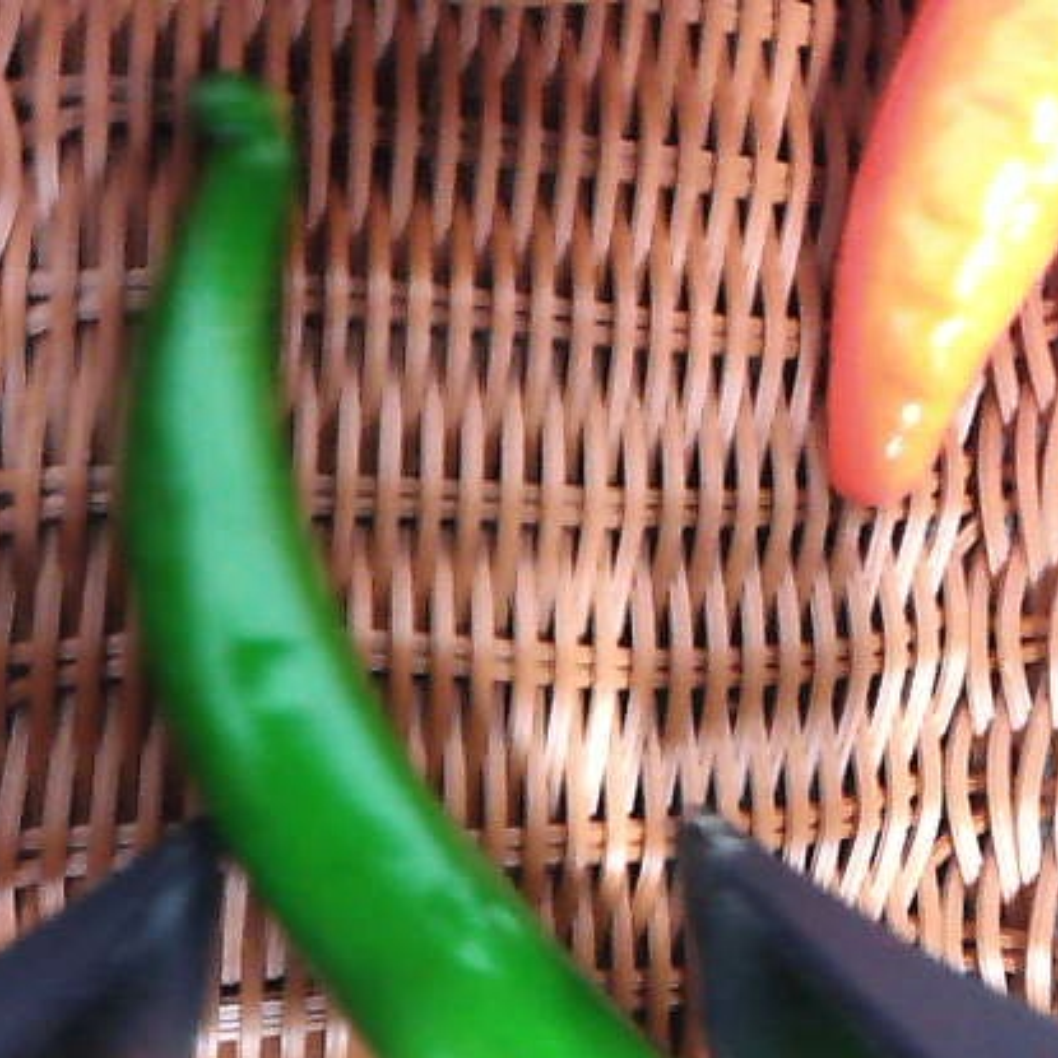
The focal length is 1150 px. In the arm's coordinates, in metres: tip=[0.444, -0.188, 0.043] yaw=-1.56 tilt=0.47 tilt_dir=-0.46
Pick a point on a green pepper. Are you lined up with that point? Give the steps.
Green pepper: pixel (332, 819)
Where the gripper would land: (452, 847)
Gap right in the image ≈ -0.015 m
Gap up in the image ≈ 0.005 m
Image right, in the arm's axes = (cos(yaw), sin(yaw)) = (cos(-1.56), sin(-1.56)) = (0.011, -1.000)
Image up, in the arm's axes = (-sin(yaw), cos(yaw)) = (1.000, 0.011)
Move = gap right × image right + gap up × image up = -0.015 × (0.011, -1.000) + 0.005 × (1.000, 0.011) = (0.005, 0.015) m
New position = tip + move = (0.444, -0.188) + (0.005, 0.015) = (0.449, -0.173) m
Length of the move = √(0.005² + 0.015²) = 0.016 m
Lined up (within 0.02 m)? 0.016 < 0.02, so yes
